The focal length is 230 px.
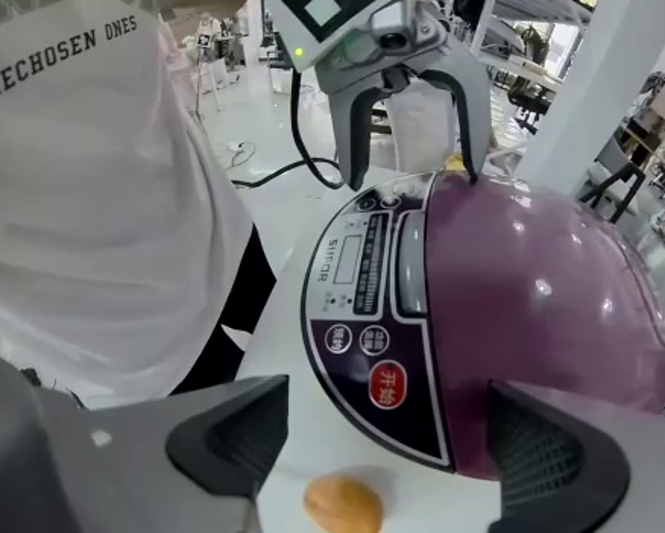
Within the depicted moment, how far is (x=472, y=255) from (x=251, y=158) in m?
2.29

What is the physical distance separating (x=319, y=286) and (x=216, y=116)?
353.3cm

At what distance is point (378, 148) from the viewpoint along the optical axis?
1.96 meters

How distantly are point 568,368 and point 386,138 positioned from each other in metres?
2.40

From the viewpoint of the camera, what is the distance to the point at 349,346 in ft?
0.39

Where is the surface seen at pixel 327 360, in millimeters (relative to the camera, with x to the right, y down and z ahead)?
(-4, 50, 119)

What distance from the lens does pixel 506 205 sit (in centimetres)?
11.0

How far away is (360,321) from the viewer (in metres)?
0.12

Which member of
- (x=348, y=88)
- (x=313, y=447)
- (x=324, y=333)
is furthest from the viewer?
(x=313, y=447)

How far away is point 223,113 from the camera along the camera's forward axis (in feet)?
8.78

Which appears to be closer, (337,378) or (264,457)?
(264,457)

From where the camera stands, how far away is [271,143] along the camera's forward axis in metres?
2.13

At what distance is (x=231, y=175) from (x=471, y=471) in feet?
7.34

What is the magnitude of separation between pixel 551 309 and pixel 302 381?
0.973 feet

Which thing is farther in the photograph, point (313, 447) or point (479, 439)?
point (313, 447)

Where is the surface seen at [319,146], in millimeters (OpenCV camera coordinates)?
(-149, -1076, 1962)

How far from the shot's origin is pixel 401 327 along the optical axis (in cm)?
11.2

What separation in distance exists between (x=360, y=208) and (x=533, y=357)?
155 mm

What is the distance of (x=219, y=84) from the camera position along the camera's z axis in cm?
299.2

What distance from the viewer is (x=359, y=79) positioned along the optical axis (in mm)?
146

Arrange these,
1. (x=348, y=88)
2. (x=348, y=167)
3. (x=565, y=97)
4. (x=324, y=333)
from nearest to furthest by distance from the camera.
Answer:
(x=324, y=333) → (x=348, y=88) → (x=348, y=167) → (x=565, y=97)

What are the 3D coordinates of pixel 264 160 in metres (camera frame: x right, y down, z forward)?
(-0.630, -0.939, 1.978)

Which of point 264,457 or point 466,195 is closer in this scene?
point 264,457
